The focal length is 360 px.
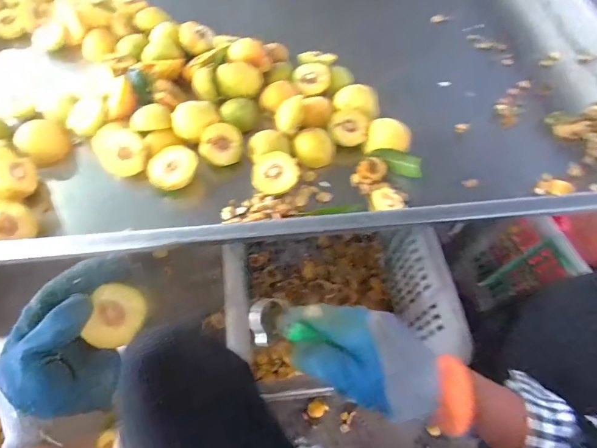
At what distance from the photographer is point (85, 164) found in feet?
1.680

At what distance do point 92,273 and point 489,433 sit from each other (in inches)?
13.53

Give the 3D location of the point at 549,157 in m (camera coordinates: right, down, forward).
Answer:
(0.380, -0.102, 0.576)

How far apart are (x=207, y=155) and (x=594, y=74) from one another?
0.658 meters

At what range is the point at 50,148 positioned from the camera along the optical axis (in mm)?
490

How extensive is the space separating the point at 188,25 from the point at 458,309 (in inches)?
24.97

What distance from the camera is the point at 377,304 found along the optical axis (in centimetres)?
80.7

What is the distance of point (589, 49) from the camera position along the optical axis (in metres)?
0.672

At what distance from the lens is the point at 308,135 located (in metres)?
0.517

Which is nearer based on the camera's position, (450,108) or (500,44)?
(500,44)

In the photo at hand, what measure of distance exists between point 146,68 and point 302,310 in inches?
17.58

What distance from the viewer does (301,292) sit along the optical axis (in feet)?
2.741

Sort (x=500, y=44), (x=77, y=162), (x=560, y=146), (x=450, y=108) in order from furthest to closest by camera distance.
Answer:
(x=450, y=108)
(x=500, y=44)
(x=560, y=146)
(x=77, y=162)

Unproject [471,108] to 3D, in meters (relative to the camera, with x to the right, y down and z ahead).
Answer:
(0.304, -0.205, 0.662)

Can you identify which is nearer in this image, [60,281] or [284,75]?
[60,281]

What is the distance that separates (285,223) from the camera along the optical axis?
0.451 meters

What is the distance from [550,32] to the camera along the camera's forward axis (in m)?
0.726

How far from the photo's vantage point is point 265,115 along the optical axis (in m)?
0.550

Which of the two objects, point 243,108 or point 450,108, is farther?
point 450,108

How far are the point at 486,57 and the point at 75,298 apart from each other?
2.319 ft

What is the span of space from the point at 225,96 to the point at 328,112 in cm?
15.9

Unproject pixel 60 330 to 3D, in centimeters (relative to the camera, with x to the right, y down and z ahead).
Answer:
(-18.2, 8.1, 26.2)

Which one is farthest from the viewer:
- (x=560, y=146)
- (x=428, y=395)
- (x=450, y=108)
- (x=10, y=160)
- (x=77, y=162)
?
(x=450, y=108)
